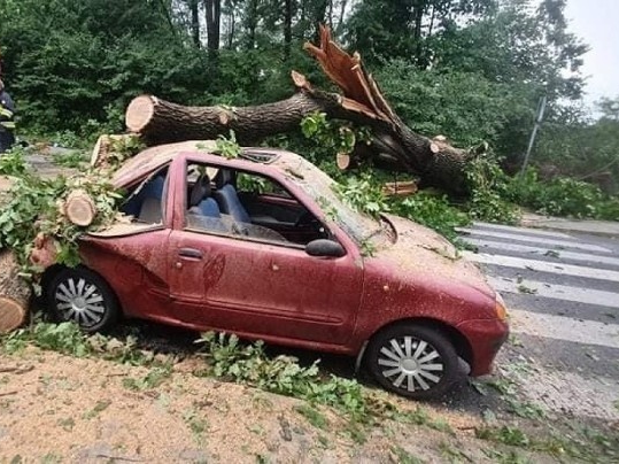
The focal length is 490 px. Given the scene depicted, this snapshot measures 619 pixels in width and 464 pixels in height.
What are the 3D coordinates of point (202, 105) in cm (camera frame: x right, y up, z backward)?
(-354, 417, -1593)

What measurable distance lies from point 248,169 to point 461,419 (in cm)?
227

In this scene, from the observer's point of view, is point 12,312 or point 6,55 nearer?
point 12,312

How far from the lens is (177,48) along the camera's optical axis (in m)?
16.6

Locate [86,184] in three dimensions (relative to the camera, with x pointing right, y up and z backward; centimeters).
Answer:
(-173, 37, -366)

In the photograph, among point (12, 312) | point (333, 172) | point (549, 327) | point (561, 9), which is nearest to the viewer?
point (12, 312)

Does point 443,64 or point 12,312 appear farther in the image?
point 443,64

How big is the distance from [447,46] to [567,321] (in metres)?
13.5

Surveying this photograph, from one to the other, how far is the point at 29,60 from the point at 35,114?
74.3 inches

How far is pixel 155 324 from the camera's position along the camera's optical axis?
13.1 ft

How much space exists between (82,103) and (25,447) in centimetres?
1596

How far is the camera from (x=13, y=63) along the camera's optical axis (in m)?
16.1

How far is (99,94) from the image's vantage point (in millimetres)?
15683

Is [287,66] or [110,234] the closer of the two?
[110,234]

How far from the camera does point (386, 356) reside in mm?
3525

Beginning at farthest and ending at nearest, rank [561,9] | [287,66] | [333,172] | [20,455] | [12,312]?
[561,9]
[287,66]
[333,172]
[12,312]
[20,455]

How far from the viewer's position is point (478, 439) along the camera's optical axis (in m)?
3.21

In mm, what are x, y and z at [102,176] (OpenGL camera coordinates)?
(-1750, 471, -3999)

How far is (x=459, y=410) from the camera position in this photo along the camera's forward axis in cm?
361

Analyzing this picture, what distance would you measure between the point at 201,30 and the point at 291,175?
68.6 feet

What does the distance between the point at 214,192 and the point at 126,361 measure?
1469 mm

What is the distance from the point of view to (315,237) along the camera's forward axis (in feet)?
13.8

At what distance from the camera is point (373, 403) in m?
3.32
